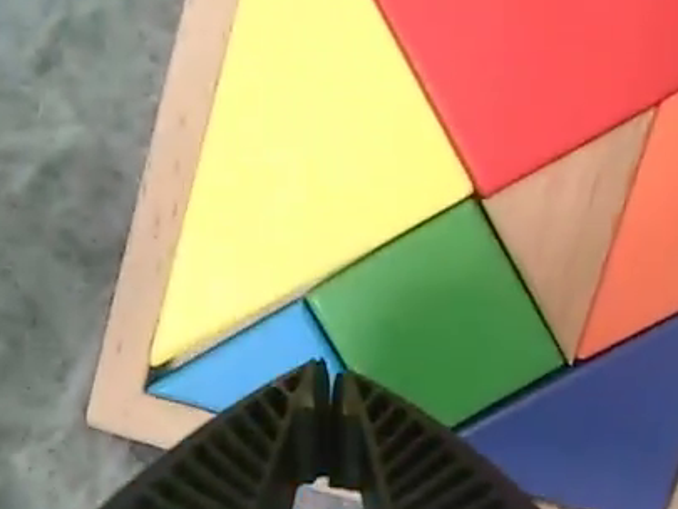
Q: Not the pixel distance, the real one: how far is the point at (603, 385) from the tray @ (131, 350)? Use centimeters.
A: About 9.5 cm apart.
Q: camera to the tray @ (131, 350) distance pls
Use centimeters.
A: Estimated at 15.6 cm.
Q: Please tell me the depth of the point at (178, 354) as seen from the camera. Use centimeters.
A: 15.5 cm, roughly.
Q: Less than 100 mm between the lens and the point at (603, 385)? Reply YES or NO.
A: NO
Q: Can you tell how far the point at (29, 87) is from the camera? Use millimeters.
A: Somewhere near 153 mm.
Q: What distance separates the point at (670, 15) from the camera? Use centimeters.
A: Estimated at 14.0 cm.
